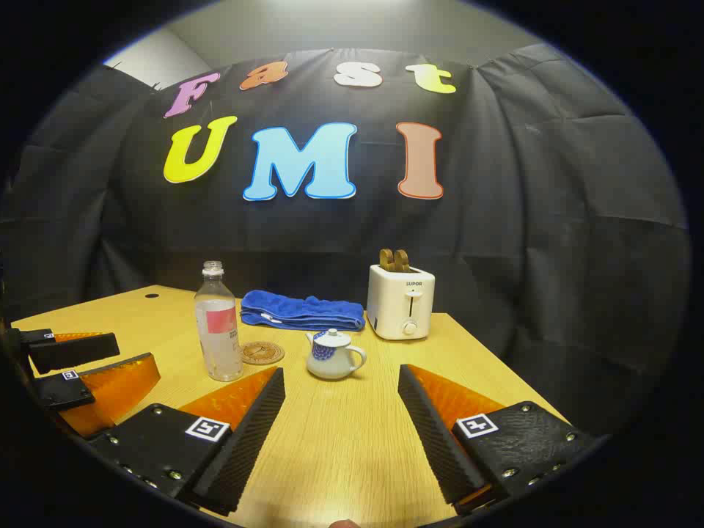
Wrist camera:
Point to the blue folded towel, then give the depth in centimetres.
x=301, y=312, 56.6 centimeters
